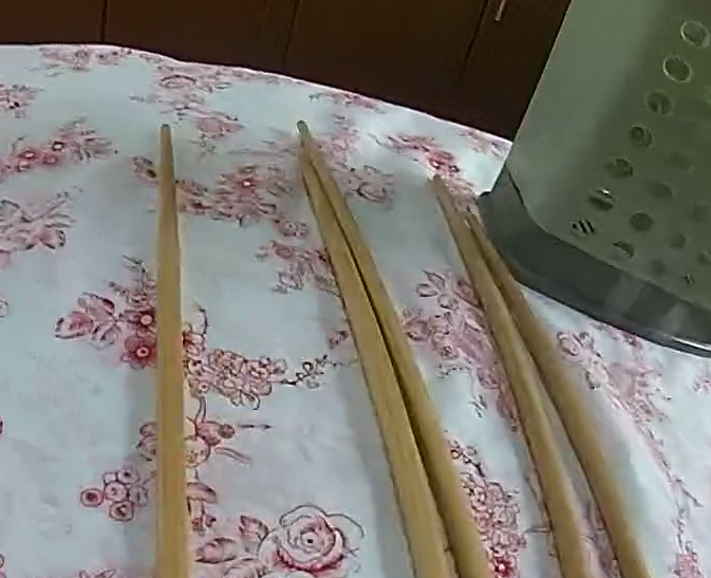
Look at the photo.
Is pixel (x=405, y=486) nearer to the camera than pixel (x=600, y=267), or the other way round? pixel (x=405, y=486)
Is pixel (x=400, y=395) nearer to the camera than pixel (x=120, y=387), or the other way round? pixel (x=120, y=387)
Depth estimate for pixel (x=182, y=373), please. 15.7 cm
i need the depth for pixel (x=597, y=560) 16.1 cm
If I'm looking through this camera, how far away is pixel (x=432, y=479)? 16.1 cm
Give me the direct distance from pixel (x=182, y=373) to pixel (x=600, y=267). 16.5 cm
